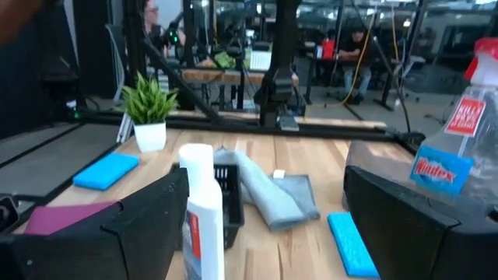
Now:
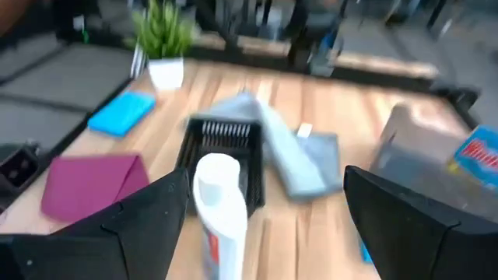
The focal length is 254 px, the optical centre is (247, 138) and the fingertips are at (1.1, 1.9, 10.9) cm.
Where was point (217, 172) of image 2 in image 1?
[198, 155]
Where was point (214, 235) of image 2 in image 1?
[194, 214]
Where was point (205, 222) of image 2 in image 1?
[187, 203]
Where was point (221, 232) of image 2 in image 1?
[201, 206]
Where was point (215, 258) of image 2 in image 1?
[196, 251]
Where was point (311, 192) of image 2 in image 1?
[290, 218]
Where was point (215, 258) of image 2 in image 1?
[197, 250]
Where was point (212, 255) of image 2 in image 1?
[193, 248]
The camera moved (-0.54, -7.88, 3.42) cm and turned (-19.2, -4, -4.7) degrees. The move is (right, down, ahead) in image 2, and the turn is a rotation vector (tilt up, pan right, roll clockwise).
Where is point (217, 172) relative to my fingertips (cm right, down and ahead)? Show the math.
Same point in image 1: (198, 155)
Lens distortion: small
With the camera's turn undone = (198, 155) rotated by (19.2, 4, 4.7) degrees = (217, 65)
Disparity in y = 65 − 172 = -107 px
Pixels from centre = 65 − 138 = -73 px
Depth = (focal length × move down − pixels from centre × move ahead) / disparity = (254 × (-7.88) − (-73) × 3.42) / (-107) = (-2001.52 − (-249.66)) / (-107) = -1751.86 / (-107) = 16.4 cm
Right of the camera = (x − centre x) × depth / focal length = (217 − 247) × 16.4 / 254 = -1.9 cm
Down from the camera = (y − centre y) × depth / focal length = (172 − 138) × 16.4 / 254 = 2.2 cm
From the fingertips = (right, down, depth) − fingertips = (-1.9, 2.2, 16.4) − (1.1, 1.9, 10.9) = (-3.0, 0.3, 5.5) cm
Would closing now pinch that exact spot? no
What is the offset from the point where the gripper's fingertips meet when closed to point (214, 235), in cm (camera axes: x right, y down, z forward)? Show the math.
Same point in image 1: (194, 214)
Lens distortion: small
With the camera's turn undone = (194, 214) rotated by (19.2, 4, 4.7) degrees = (212, 123)
Disparity in y = 123 − 235 = -112 px
Pixels from centre = 123 − 138 = -15 px
Depth = (focal length × move down − pixels from centre × move ahead) / disparity = (254 × (-7.88) − (-15) × 3.42) / (-112) = (-2001.52 − (-51.3)) / (-112) = -1950.22 / (-112) = 17.4 cm
Right of the camera = (x − centre x) × depth / focal length = (214 − 247) × 17.4 / 254 = -2.3 cm
Down from the camera = (y − centre y) × depth / focal length = (235 − 138) × 17.4 / 254 = 6.6 cm
From the fingertips = (right, down, depth) − fingertips = (-2.3, 6.6, 17.4) − (1.1, 1.9, 10.9) = (-3.4, 4.7, 6.5) cm
Would closing now pinch that exact spot? no
